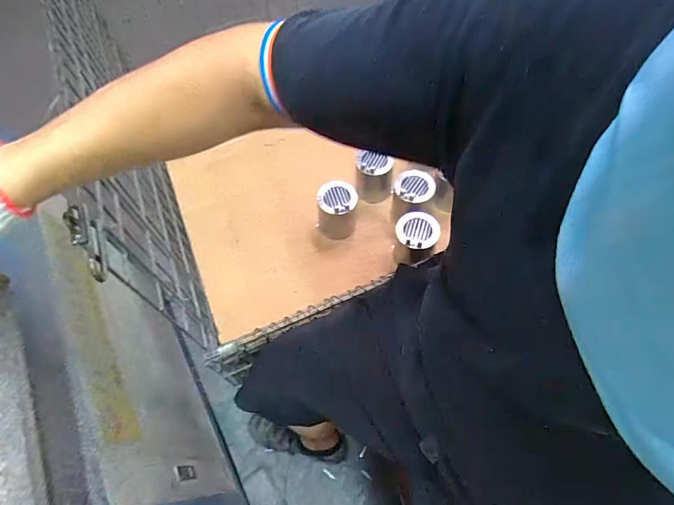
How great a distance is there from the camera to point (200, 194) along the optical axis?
96.8 centimetres

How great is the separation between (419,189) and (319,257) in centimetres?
26.6

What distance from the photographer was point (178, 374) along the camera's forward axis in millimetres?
962

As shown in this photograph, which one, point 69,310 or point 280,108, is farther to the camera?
point 69,310

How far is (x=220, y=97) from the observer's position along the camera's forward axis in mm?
336

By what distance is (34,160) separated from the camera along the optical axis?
1.081 ft

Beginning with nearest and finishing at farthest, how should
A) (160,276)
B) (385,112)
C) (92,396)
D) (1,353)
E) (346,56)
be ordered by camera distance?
(346,56), (385,112), (1,353), (92,396), (160,276)

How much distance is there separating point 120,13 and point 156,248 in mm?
818

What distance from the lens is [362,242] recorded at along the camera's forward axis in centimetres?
95.2

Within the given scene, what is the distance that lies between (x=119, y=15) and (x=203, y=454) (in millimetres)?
1154

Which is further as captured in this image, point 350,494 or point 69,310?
point 350,494

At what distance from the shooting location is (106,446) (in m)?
0.51

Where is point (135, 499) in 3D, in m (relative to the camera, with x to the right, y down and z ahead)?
(-0.261, 0.319, 0.516)

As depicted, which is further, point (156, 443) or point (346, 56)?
point (156, 443)

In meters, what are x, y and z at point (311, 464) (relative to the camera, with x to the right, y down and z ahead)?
(-0.069, 0.561, 1.069)

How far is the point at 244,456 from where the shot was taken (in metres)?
1.09

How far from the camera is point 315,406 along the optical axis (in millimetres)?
634

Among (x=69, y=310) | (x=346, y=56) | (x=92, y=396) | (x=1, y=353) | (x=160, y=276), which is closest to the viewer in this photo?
(x=346, y=56)

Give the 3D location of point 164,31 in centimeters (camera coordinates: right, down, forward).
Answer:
(-48.9, -62.4, 113.0)

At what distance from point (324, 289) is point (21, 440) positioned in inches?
24.01

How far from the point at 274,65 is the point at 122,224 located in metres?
0.37

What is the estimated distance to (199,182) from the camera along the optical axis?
977 mm

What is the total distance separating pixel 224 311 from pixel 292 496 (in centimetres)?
55.9
